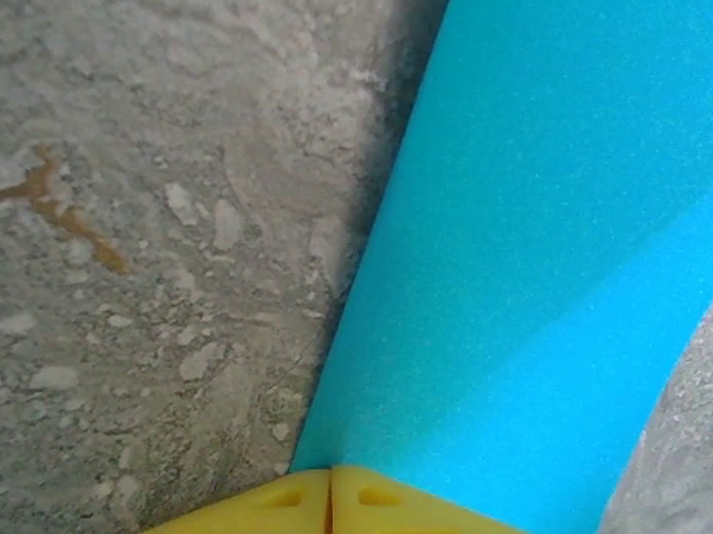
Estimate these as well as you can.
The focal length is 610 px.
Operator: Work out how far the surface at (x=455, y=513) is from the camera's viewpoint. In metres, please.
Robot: 0.074 metres
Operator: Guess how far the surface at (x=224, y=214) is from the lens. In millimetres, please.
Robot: 64 millimetres
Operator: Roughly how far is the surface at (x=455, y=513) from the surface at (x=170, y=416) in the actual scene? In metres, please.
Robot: 0.036 metres
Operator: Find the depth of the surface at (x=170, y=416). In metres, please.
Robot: 0.071 metres
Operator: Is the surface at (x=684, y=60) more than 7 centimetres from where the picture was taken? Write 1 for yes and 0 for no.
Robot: 1
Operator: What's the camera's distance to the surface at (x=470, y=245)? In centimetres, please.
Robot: 8.7 centimetres
